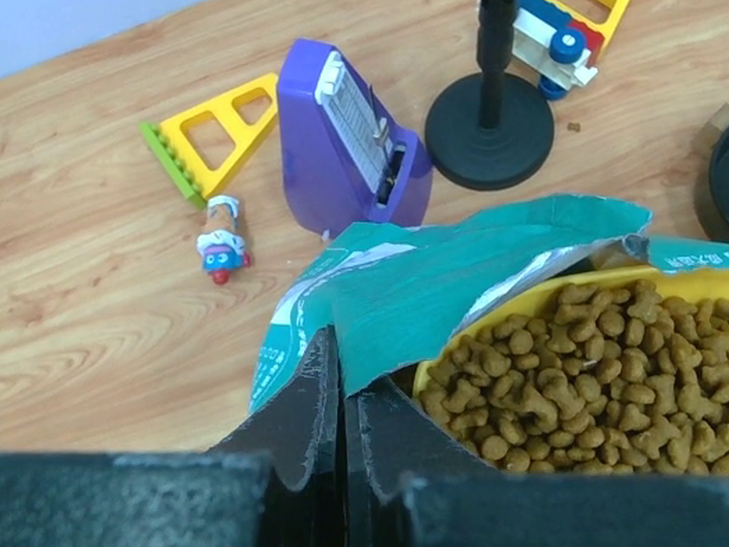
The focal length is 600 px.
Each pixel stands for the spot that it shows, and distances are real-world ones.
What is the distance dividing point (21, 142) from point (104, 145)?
99 mm

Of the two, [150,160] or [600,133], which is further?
[150,160]

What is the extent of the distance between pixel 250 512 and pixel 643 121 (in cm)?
55.6

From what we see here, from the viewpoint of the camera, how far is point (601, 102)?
1.716 ft

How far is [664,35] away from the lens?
530mm

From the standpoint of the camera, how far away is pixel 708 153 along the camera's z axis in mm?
485

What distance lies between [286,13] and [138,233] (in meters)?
0.265

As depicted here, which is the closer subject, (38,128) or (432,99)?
(432,99)

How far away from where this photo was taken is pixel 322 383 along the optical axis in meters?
0.107

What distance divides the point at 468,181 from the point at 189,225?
0.843 ft

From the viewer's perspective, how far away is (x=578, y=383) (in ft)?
0.490

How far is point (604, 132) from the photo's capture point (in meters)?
0.516

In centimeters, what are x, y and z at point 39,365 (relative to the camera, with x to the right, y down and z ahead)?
(-30.0, 8.5, 54.2)

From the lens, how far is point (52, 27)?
1.976 feet

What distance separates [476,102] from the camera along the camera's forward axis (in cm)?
52.3

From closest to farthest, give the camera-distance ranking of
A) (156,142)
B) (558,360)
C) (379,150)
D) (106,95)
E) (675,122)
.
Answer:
1. (558,360)
2. (379,150)
3. (675,122)
4. (156,142)
5. (106,95)

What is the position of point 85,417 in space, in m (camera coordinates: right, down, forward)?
(-0.247, 0.127, 0.522)

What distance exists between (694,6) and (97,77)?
57.8 cm

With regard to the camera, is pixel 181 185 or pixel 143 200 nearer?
pixel 181 185

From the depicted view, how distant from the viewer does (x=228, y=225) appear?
0.518m

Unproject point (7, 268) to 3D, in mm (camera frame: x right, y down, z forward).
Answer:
(-350, -5, 575)

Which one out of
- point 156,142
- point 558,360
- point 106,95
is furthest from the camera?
point 106,95

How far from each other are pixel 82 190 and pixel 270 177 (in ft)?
0.635
